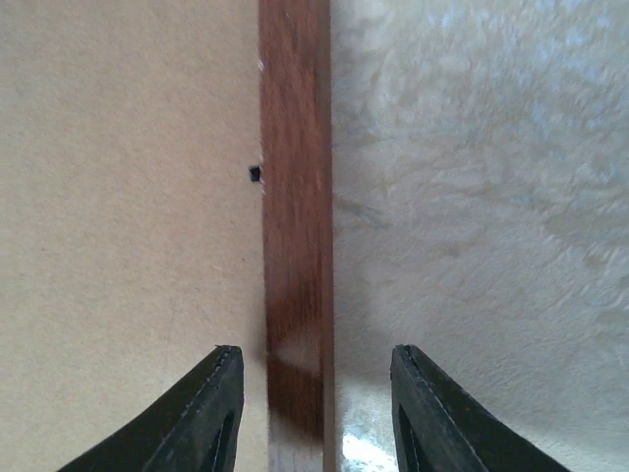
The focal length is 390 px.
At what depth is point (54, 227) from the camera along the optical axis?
0.119m

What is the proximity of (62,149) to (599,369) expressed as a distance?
0.161m

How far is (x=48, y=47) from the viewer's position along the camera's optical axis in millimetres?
116

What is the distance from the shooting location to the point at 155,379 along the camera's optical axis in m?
0.114

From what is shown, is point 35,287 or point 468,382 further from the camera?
point 35,287

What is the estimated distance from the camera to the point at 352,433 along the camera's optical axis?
0.108m

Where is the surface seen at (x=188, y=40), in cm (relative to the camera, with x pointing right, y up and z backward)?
(-3.6, 5.6, -11.0)

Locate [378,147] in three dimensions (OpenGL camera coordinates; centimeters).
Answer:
(1.7, 2.3, -10.3)

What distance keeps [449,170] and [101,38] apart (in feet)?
0.350

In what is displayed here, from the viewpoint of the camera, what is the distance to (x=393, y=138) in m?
0.102

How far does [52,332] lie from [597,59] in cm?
17.0

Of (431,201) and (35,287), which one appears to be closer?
(431,201)

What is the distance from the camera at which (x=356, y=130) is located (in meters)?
0.104

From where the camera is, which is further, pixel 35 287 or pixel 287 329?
pixel 35 287

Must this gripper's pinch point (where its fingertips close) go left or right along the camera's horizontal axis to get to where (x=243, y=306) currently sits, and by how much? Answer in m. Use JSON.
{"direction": "left", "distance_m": 0.021}

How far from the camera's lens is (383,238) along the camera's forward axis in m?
0.104

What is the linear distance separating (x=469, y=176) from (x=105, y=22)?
0.368 ft

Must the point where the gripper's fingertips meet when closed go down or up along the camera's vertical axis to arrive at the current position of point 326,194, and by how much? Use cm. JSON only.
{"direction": "up", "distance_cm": 4.3}

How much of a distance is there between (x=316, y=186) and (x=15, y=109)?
0.102 metres

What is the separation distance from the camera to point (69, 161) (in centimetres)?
11.6

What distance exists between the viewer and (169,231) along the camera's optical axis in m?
0.111

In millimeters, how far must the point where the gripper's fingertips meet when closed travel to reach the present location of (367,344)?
18

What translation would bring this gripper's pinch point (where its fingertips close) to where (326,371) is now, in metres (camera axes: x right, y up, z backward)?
(0.002, -0.002, -0.004)

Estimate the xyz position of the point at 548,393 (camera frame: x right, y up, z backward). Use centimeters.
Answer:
(6.0, -4.1, -9.7)

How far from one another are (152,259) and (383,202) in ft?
0.224
